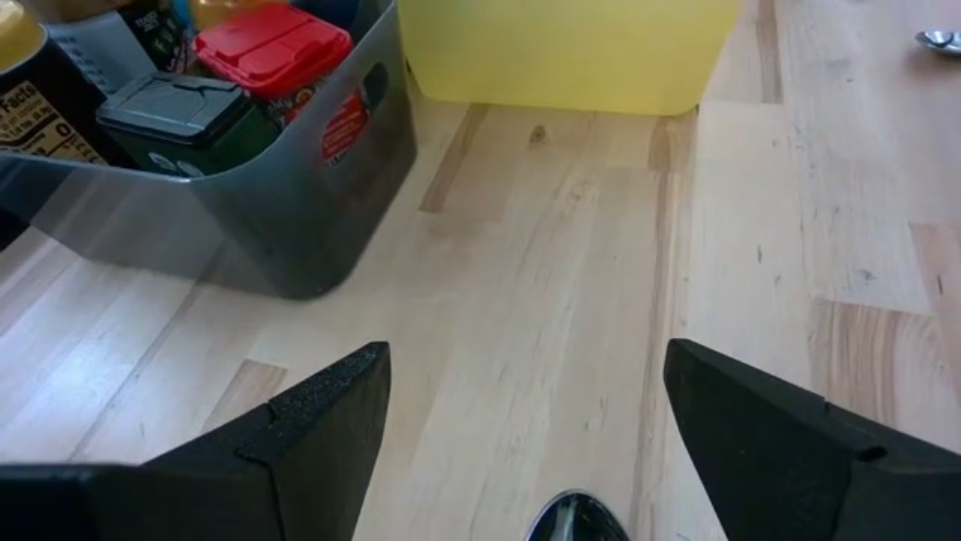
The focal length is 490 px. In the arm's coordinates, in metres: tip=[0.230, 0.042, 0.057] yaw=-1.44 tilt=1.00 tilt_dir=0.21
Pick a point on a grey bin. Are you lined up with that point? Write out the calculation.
Grey bin: at (262, 227)
Where the gripper would land if lowered straight down: (542, 459)
Gap right in the picture ~ -0.097 m
Gap up in the picture ~ 0.072 m
Picture right, in the arm's axes = (cos(yaw), sin(yaw)) = (cos(-1.44), sin(-1.44)) = (0.130, -0.991)
Picture up, in the arm's axes = (-sin(yaw), cos(yaw)) = (0.991, 0.130)
Move = gap right * picture right + gap up * picture up = -0.097 * (0.130, -0.991) + 0.072 * (0.991, 0.130) = (0.059, 0.105) m
Goal = tip + move = (0.230, 0.042) + (0.059, 0.105) = (0.289, 0.147) m
Distance to move = sqrt(0.059**2 + 0.105**2) = 0.120 m
Lined up (within 0.02 m)? 0.120 >= 0.02, so no
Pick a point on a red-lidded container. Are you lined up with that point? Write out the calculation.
Red-lidded container: at (275, 50)
Where the gripper would land if lowered straight down: (542, 459)
Gap right in the picture ~ -0.091 m
Gap up in the picture ~ 0.133 m
Picture right, in the arm's axes = (cos(yaw), sin(yaw)) = (cos(-1.44), sin(-1.44)) = (0.130, -0.991)
Picture up, in the arm's axes = (-sin(yaw), cos(yaw)) = (0.991, 0.130)
Move = gap right * picture right + gap up * picture up = -0.091 * (0.130, -0.991) + 0.133 * (0.991, 0.130) = (0.120, 0.107) m
Goal = tip + move = (0.230, 0.042) + (0.120, 0.107) = (0.350, 0.149) m
Distance to move = sqrt(0.120**2 + 0.107**2) = 0.161 m
Lined up (within 0.02 m)? 0.161 >= 0.02, so no
